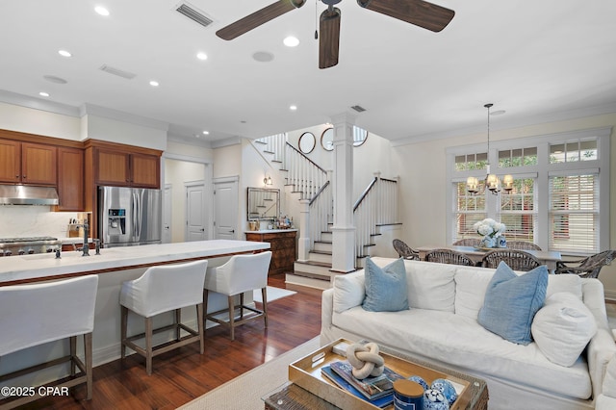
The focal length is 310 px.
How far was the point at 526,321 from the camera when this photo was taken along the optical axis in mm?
2076

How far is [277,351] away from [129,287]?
1.47 meters

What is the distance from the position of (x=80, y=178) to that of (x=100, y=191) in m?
0.43

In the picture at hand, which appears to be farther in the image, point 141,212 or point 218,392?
point 141,212

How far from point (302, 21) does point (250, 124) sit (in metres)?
3.31

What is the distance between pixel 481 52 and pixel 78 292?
4.04m

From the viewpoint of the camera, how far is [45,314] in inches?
78.2

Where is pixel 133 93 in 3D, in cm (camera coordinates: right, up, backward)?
(-236, 150, -422)

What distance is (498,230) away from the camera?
14.3 feet

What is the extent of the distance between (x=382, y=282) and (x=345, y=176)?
2.70 metres

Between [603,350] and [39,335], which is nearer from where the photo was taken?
[603,350]

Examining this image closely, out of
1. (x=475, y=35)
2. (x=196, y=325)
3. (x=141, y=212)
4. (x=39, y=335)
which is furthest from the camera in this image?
(x=141, y=212)

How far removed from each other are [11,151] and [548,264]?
7145 mm

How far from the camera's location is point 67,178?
484 cm

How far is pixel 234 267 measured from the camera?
3160mm

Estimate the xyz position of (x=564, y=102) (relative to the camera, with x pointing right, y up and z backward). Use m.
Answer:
(3.79, 1.52, -4.62)

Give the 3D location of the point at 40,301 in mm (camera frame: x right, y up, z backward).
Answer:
(-1663, -602, -1945)

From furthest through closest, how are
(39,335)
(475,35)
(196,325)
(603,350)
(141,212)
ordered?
(141,212), (196,325), (475,35), (39,335), (603,350)

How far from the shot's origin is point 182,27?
2.73m

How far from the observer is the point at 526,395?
1.84 m

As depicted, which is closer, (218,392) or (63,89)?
(218,392)

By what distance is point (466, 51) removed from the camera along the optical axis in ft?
10.2

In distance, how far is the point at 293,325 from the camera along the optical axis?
3713mm
